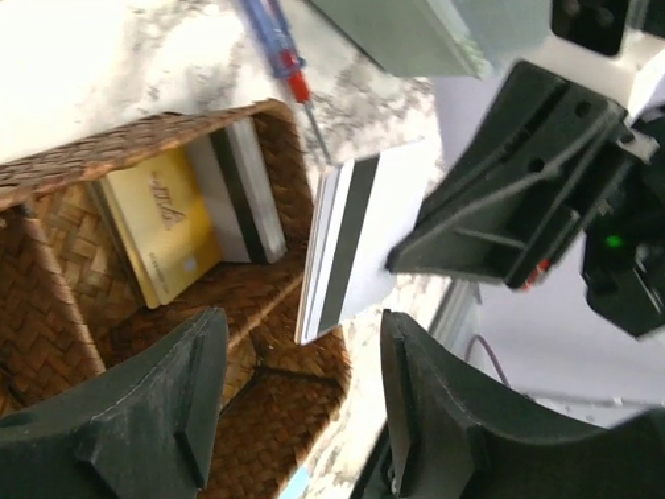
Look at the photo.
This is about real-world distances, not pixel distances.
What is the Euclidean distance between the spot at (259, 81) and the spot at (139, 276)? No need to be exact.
The distance is about 18 cm.
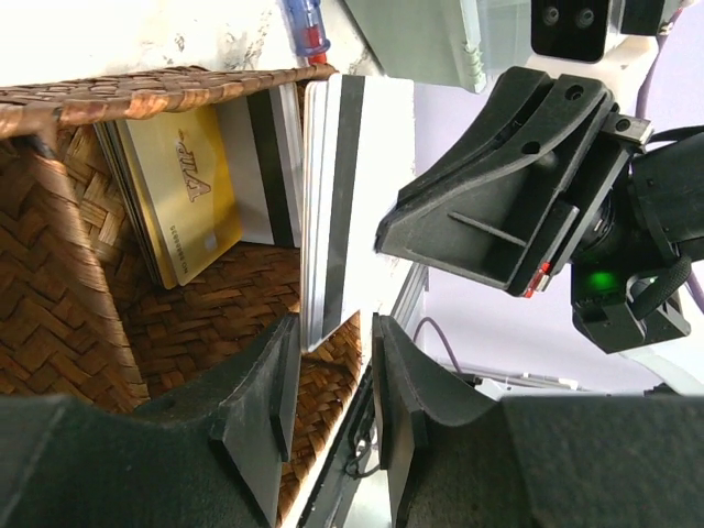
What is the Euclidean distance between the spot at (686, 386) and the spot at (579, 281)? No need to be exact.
The distance is about 17 cm.
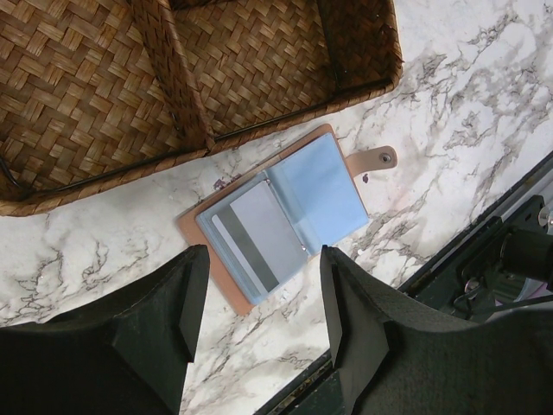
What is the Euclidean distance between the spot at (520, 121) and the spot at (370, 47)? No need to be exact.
The distance is about 33 cm.
